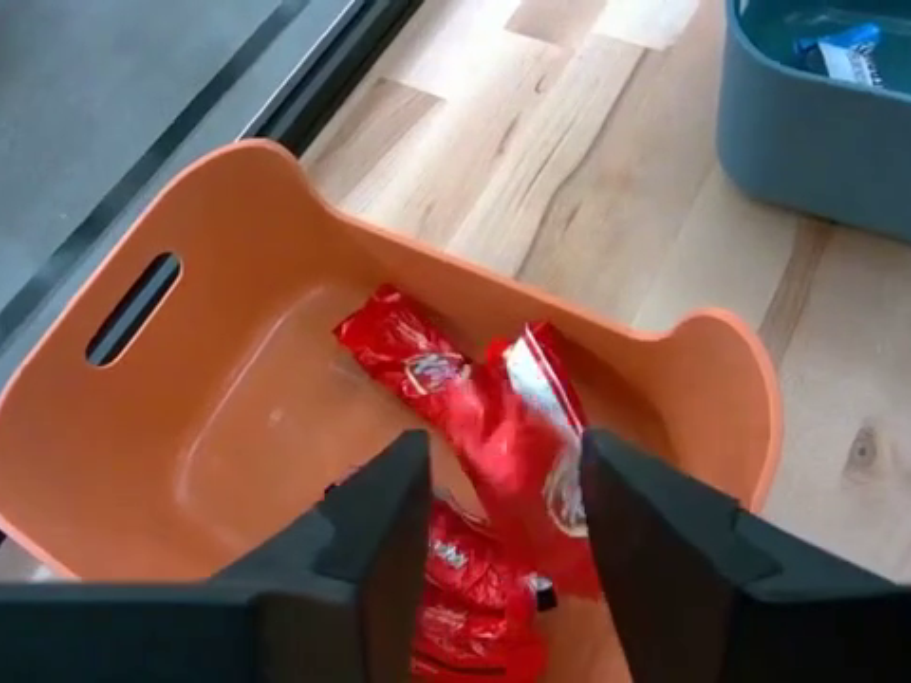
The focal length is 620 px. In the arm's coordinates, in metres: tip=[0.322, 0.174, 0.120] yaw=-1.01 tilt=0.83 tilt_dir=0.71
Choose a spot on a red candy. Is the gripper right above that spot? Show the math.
Red candy: pixel (524, 446)
Spot straight below the gripper: (532, 535)
Offset right in the picture ≈ 0.000 m
Offset up in the picture ≈ 0.026 m
Picture right, in the arm's axes = (cos(yaw), sin(yaw)) = (cos(-1.01), sin(-1.01)) = (0.532, -0.847)
Picture up, in the arm's axes = (-sin(yaw), cos(yaw)) = (0.847, 0.532)
Move = offset right * picture right + offset up * picture up = 0.000 * (0.532, -0.847) + 0.026 * (0.847, 0.532) = (0.022, 0.014) m
Goal = tip + move = (0.322, 0.174) + (0.022, 0.014) = (0.344, 0.188) m
Distance to move = sqrt(0.022^2 + 0.014^2) = 0.026 m
Lined up (within 0.02 m)? 0.026 >= 0.02, so no
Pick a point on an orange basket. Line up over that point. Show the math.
Orange basket: pixel (200, 397)
Spot straight below the gripper: (532, 535)
Offset right in the picture ≈ -0.129 m
Offset up in the picture ≈ 0.061 m
Picture right, in the arm's axes = (cos(yaw), sin(yaw)) = (cos(-1.01), sin(-1.01)) = (0.532, -0.847)
Picture up, in the arm's axes = (-sin(yaw), cos(yaw)) = (0.847, 0.532)
Move = offset right * picture right + offset up * picture up = -0.129 * (0.532, -0.847) + 0.061 * (0.847, 0.532) = (-0.017, 0.142) m
Goal = tip + move = (0.322, 0.174) + (-0.017, 0.142) = (0.305, 0.316) m
Distance to move = sqrt((-0.017)^2 + 0.142^2) = 0.143 m
Lined up before moving (within 0.02 m)? 0.143 >= 0.02, so no
